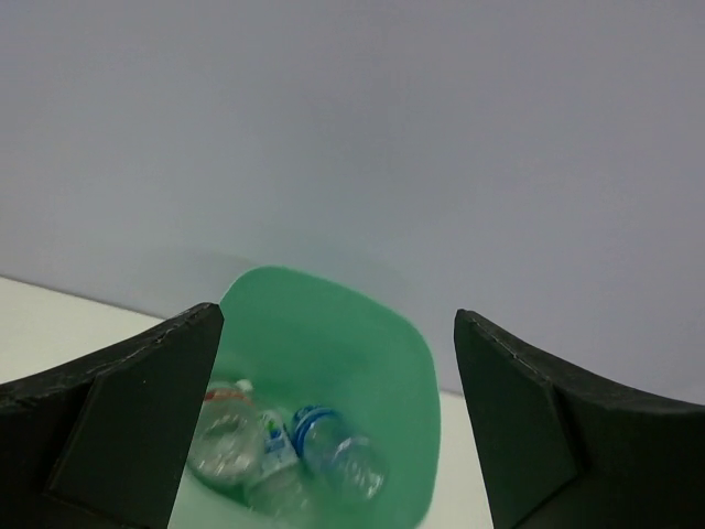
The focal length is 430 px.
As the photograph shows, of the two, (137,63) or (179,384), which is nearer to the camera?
(179,384)

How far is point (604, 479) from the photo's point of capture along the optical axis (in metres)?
0.061

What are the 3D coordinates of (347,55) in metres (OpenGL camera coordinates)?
(-0.004, 0.159, -0.321)

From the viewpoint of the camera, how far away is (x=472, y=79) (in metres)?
0.333

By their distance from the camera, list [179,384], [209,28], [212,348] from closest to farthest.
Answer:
[179,384]
[212,348]
[209,28]

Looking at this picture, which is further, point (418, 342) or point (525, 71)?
point (418, 342)

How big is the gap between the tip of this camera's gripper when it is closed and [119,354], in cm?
7.0

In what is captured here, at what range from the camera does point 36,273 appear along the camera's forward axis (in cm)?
53.2

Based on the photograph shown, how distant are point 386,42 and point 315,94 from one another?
0.221ft

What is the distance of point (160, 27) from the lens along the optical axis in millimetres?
309

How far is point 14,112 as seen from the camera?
14.38 inches

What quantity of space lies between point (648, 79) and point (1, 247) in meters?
0.666

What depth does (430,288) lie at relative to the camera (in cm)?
53.5

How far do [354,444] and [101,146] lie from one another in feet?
1.220

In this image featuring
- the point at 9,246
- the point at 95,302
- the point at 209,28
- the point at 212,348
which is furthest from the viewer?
the point at 95,302

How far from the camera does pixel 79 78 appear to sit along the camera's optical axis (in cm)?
34.0

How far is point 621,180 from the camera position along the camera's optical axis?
1.320ft

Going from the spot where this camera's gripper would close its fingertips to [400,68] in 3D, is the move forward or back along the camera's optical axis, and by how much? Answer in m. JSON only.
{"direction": "forward", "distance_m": 0.178}

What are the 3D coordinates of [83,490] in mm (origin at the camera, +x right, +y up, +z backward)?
(-48, -40, -77)

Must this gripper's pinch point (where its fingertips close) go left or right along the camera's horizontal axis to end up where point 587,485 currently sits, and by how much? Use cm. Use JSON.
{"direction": "right", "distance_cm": 4.2}

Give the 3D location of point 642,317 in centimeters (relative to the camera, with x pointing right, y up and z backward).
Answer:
(39.1, -6.6, -57.7)

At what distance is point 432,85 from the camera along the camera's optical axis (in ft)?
1.106

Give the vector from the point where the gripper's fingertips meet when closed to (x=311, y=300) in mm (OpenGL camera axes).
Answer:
(-34, -14, -272)

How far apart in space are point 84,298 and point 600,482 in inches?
25.05

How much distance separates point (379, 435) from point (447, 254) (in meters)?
0.207

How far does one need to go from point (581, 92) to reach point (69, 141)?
43.8 centimetres

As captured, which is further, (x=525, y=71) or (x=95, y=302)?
(x=95, y=302)
